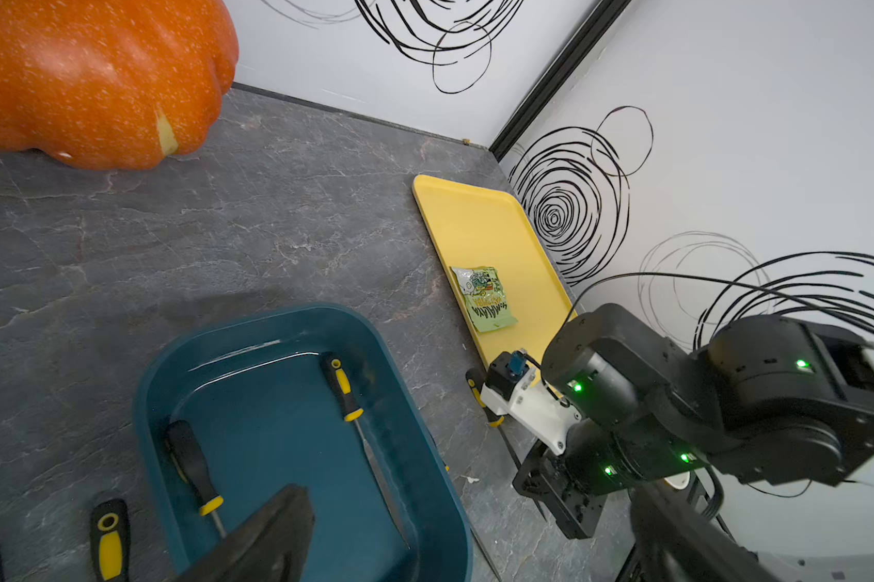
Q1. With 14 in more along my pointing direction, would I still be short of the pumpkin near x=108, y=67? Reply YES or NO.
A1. NO

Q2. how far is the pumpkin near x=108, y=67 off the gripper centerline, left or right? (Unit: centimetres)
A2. 24.1 to the left

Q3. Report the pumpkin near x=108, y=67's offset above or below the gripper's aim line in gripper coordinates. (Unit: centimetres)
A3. 11.5 up

